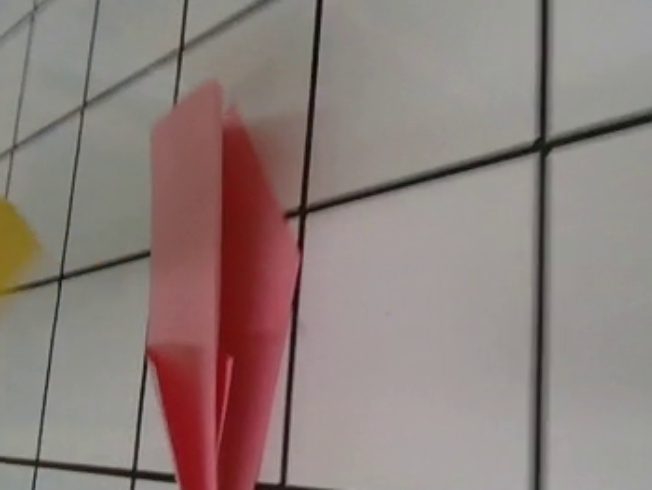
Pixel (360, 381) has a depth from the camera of 23.3 centimetres.
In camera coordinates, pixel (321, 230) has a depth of 26.4 centimetres.
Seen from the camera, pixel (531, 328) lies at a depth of 19.2 centimetres.
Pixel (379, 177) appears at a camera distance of 24.9 centimetres.
